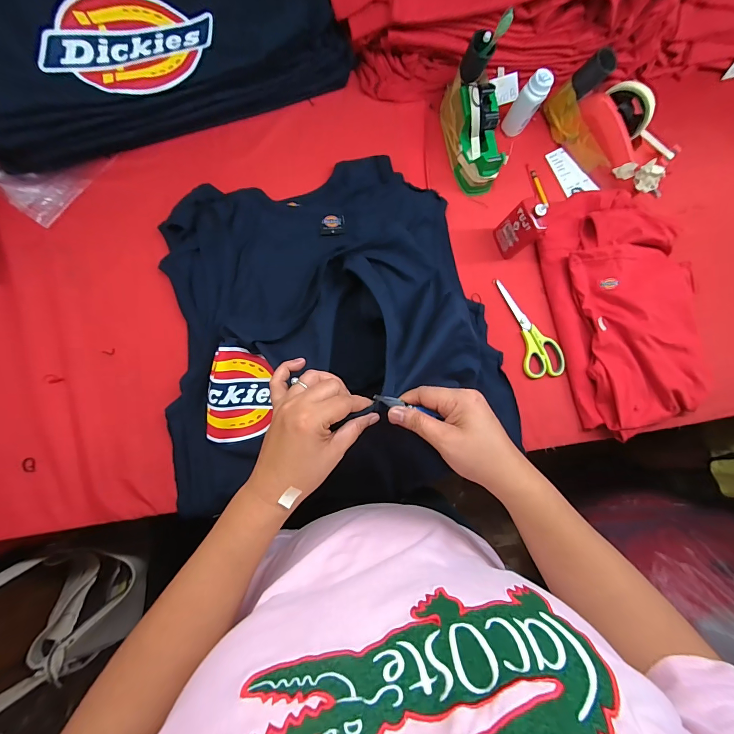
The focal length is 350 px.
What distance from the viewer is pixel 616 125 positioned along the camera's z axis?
1.891ft

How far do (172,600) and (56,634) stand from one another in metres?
0.523

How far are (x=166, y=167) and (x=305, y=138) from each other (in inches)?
9.00

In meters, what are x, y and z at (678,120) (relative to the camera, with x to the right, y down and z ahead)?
(0.647, -0.511, 0.725)

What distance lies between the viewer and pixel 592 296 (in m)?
0.598

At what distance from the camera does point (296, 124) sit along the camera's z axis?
23.39 inches

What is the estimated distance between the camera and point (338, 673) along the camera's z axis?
20.0 centimetres

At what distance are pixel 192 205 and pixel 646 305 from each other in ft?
2.456

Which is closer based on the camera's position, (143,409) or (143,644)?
(143,644)

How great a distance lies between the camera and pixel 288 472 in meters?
0.315

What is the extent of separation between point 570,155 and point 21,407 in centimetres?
98.5

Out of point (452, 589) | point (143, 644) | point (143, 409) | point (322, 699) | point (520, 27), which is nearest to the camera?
point (322, 699)

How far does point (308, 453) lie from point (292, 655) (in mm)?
144

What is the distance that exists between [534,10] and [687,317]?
563 mm

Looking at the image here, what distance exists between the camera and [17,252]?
507 millimetres

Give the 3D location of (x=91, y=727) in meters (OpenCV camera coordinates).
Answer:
(-0.201, 0.263, 0.255)

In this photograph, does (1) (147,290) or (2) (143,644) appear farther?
(1) (147,290)

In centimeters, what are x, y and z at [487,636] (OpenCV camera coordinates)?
(7.3, 16.3, 21.2)

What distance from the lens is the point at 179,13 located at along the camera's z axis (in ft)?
1.676

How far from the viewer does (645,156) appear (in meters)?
0.589

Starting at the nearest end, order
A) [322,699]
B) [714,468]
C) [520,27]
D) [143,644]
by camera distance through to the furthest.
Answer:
[322,699] < [143,644] < [520,27] < [714,468]

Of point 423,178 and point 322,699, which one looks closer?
point 322,699

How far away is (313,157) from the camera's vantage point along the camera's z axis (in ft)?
1.914
